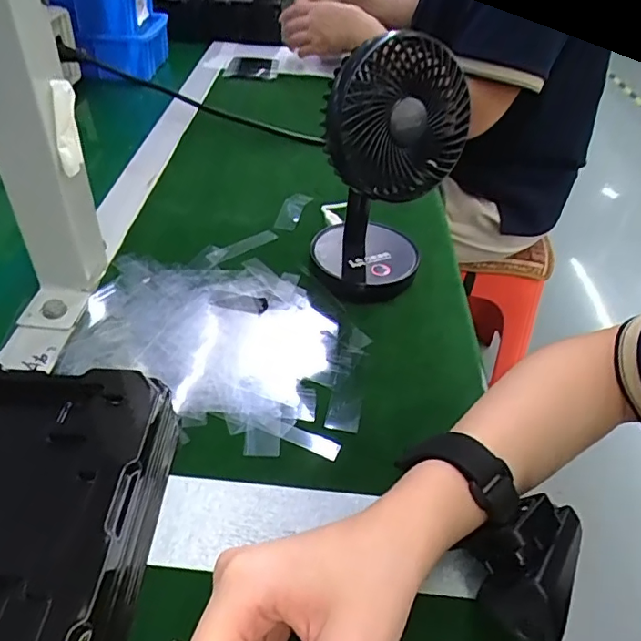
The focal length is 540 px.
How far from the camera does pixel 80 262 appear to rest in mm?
406

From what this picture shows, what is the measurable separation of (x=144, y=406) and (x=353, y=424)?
0.435 feet

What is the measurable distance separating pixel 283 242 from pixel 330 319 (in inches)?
4.10

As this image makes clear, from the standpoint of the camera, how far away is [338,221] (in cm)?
49.0

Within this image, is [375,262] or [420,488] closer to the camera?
[420,488]

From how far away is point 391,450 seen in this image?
0.334m

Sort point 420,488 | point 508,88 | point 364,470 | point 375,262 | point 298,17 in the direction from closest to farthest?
point 420,488 → point 364,470 → point 375,262 → point 508,88 → point 298,17

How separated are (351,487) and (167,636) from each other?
120 mm

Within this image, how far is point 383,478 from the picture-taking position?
31.6cm

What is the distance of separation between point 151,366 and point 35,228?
0.132 m

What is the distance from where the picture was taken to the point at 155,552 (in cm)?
27.9

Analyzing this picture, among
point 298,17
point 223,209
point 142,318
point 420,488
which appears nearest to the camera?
point 420,488

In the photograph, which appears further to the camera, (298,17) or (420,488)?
(298,17)

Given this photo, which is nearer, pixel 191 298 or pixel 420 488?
pixel 420 488

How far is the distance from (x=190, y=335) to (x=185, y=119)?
15.84 inches

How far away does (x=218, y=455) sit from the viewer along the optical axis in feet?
1.064

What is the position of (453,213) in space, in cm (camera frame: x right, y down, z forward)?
(25.9, -20.8, 104.2)

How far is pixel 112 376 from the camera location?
0.294m

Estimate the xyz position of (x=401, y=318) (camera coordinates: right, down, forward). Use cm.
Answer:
(6.5, -0.2, 42.8)

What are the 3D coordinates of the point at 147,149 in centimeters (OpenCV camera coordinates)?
(-19.3, -19.1, 60.0)

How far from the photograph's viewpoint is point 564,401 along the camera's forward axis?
333mm

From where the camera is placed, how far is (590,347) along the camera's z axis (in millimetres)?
361

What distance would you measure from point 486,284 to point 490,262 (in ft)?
0.168
